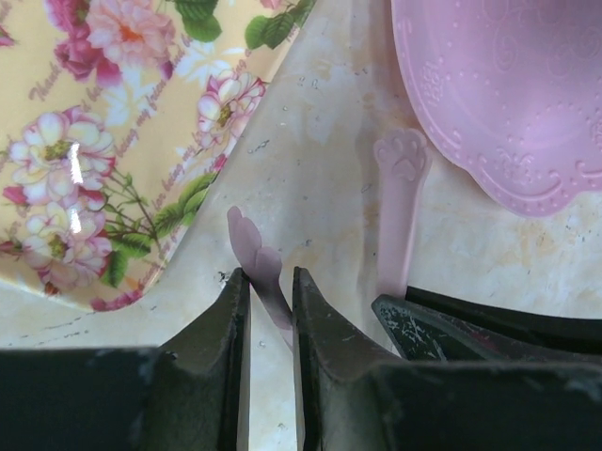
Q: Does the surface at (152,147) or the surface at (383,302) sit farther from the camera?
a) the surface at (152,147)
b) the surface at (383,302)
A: b
